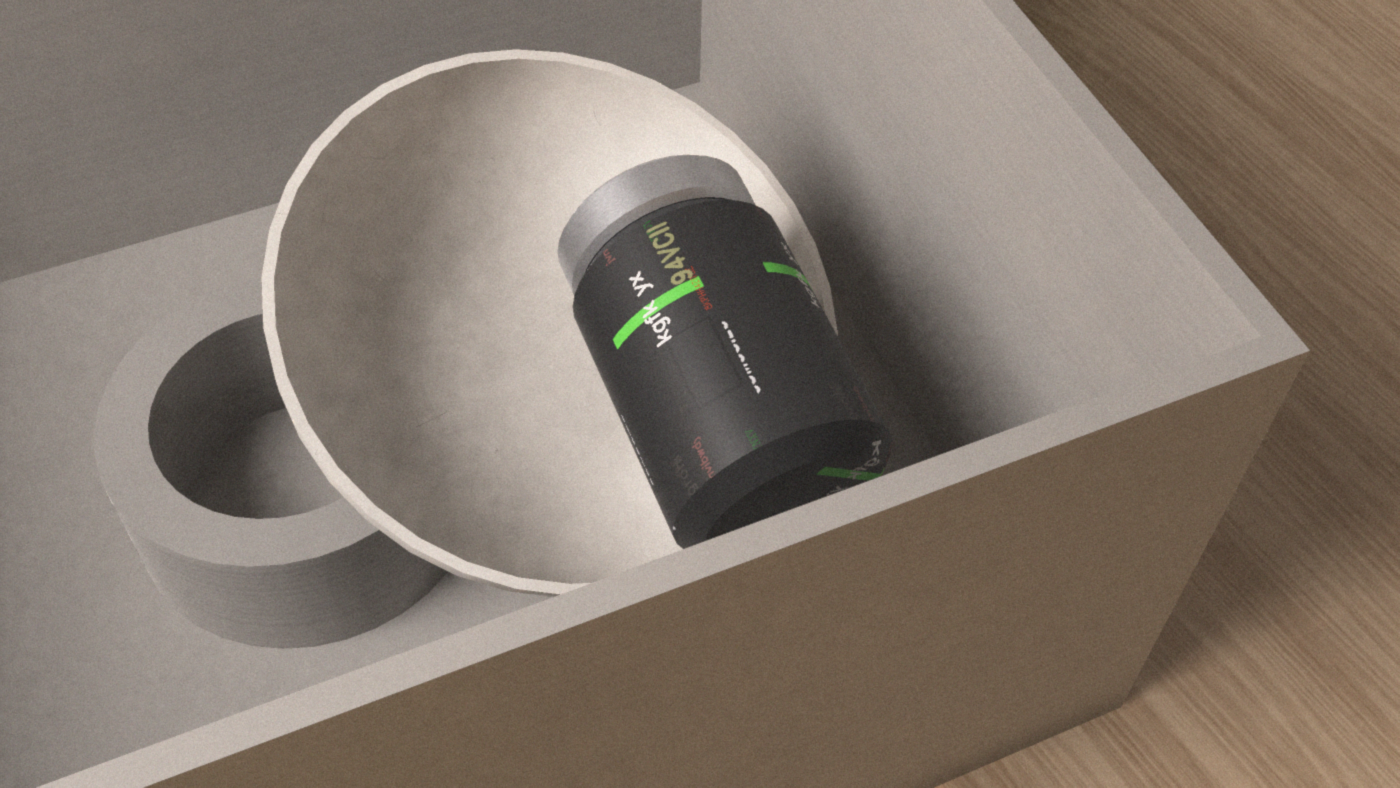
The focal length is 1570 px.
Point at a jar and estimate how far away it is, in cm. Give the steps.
Position in the image: (715, 349)
Endpoints: (607, 389), (814, 295)
Apparent size = √((814 − 607)² + (389 − 295)²) = 227 px
Real size ≈ 5.7 cm
Distance = focal length × real size ÷ apparent size = 1570 × 5.7 ÷ 227 = 39.4 cm
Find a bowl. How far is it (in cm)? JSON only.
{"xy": [478, 311], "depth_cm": 46.6}
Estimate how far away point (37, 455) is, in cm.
50.7
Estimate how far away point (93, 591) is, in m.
0.478
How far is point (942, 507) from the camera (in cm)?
31.2
